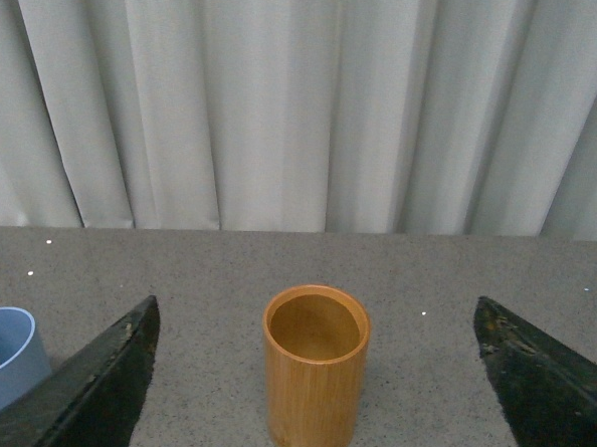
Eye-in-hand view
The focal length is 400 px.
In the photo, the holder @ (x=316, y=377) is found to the right of the gripper.
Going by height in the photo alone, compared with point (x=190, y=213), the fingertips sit lower.
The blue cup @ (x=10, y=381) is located 32 cm from the end effector's fingertips.
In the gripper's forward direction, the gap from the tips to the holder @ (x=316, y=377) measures 11 cm.
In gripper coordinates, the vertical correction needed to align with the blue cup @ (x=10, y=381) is 20 cm down.
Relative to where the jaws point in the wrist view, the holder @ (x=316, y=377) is 17 cm down.
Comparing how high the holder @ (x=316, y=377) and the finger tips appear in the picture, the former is lower.
